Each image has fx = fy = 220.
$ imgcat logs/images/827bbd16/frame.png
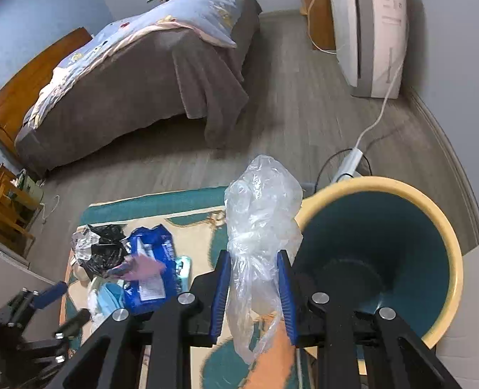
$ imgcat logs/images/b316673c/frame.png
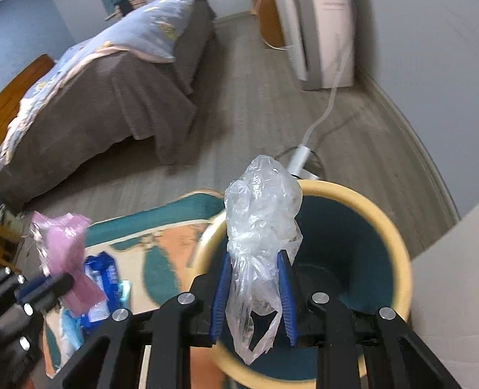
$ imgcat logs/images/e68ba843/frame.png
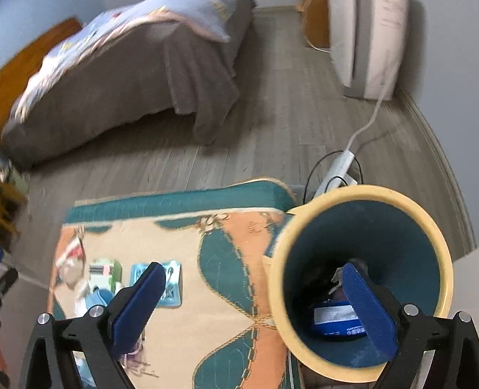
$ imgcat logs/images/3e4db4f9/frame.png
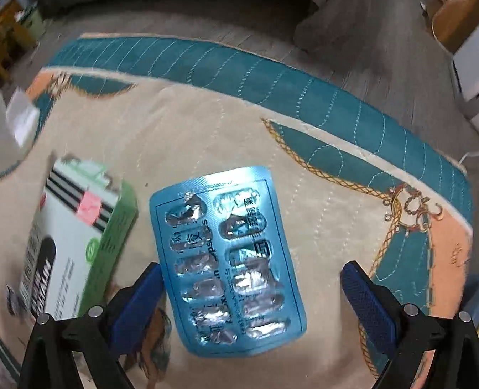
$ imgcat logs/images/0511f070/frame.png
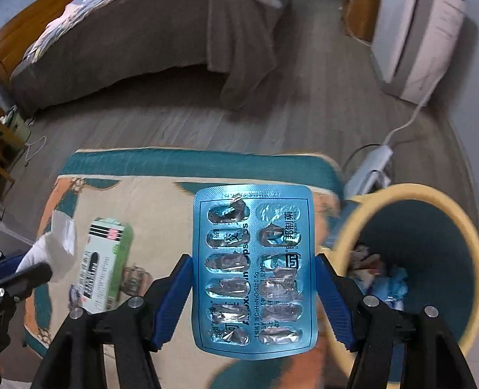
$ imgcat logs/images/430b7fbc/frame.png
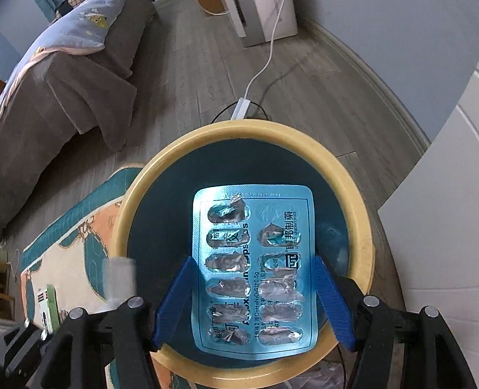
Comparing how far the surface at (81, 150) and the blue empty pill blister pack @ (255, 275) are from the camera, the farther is the surface at (81, 150).
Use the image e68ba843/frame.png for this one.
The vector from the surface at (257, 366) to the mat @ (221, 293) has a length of 11.1 cm.
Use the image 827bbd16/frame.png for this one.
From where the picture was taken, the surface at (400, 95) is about 72.8 cm away.
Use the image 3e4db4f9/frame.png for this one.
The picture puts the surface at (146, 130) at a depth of 12.9 cm.
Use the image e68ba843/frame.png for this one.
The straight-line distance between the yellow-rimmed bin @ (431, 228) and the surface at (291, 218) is 20.9 cm.
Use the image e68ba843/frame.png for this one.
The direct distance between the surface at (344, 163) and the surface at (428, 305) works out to 42.5 cm.
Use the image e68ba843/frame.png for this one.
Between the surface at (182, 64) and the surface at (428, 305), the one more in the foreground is the surface at (428, 305).
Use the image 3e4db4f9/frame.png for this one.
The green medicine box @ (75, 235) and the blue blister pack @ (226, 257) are 8.6 cm apart.
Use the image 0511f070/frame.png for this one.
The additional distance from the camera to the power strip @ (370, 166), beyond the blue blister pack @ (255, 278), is 36.0 cm.
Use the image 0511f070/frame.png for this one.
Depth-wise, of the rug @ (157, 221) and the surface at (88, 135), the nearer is the rug @ (157, 221).
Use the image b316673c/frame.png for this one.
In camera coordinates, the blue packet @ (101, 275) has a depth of 31.3 cm.
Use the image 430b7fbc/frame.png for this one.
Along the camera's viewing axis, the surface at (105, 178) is 68.6 cm out.
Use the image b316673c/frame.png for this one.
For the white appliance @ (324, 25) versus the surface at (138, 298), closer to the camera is the surface at (138, 298).
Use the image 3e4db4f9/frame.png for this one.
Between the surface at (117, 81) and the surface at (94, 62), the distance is 5.4 cm.
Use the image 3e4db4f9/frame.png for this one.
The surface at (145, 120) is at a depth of 13.0 cm.
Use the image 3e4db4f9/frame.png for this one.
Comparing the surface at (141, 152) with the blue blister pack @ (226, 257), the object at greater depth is the surface at (141, 152).
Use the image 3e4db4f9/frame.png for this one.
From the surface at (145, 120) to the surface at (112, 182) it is 4.6 cm.
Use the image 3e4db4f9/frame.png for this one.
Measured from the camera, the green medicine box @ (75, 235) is 9.5 cm away.
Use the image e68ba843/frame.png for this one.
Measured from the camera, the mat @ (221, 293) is 27.1 cm away.
